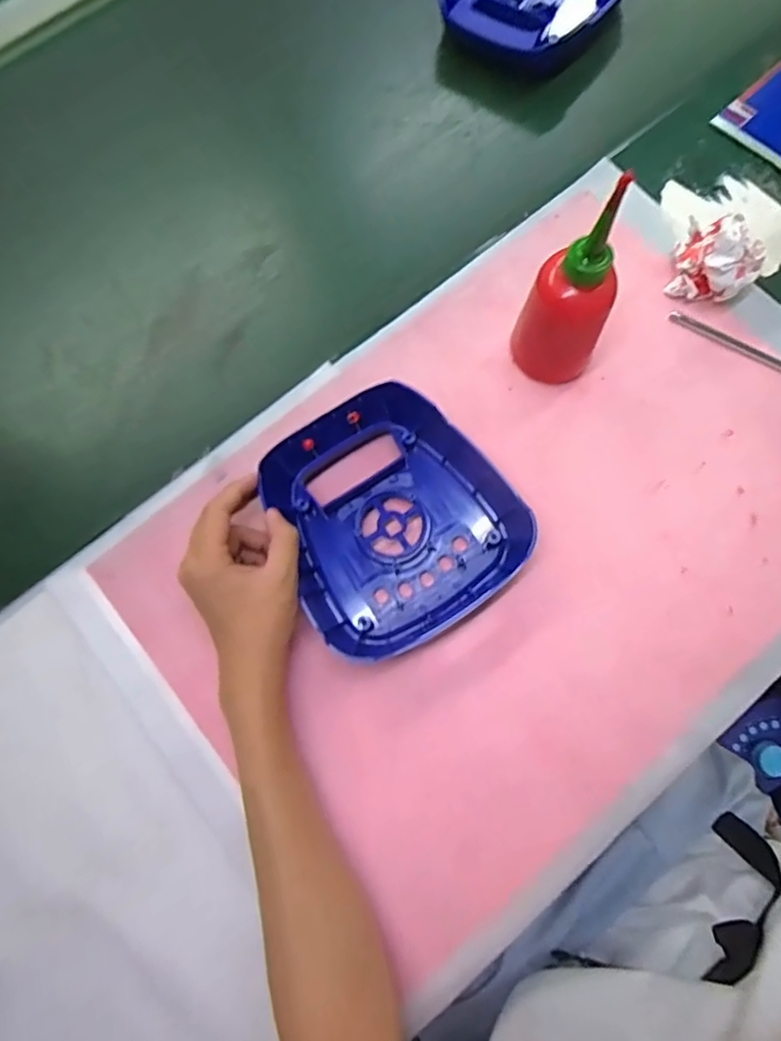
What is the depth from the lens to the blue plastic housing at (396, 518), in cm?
42.5
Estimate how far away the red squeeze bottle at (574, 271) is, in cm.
40.1
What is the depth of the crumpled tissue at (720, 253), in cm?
46.2
